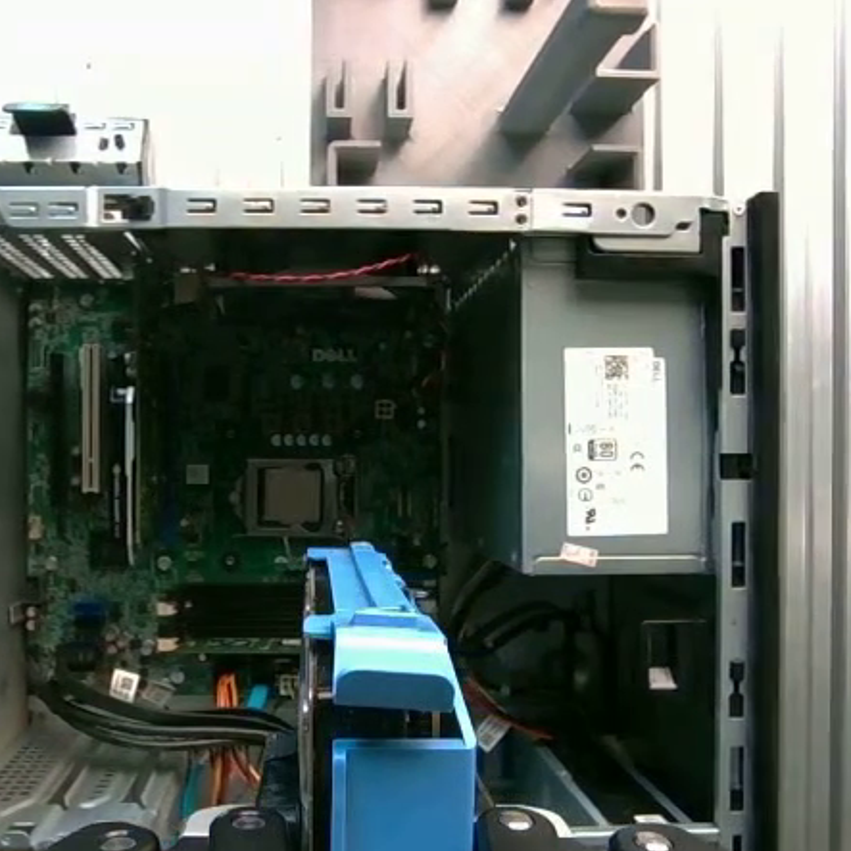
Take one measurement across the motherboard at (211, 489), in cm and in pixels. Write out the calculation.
True span ≈ 24.3 cm
Edge pixels: (30, 489), (443, 491)
Span in the image = √((443 - 30)² + (491 - 489)²) = 413 px
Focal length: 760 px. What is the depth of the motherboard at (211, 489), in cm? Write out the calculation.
Distance from the camera = focal length × true span / span in the image = 760 × 24.3 / 413 = 44.7 cm
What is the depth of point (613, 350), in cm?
31.3
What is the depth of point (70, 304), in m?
0.444
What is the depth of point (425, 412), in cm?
45.1
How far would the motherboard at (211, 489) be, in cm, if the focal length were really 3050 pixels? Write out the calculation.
Distance from the camera = focal length × true span / span in the image = 3050 × 24.3 / 413 = 179.5 cm
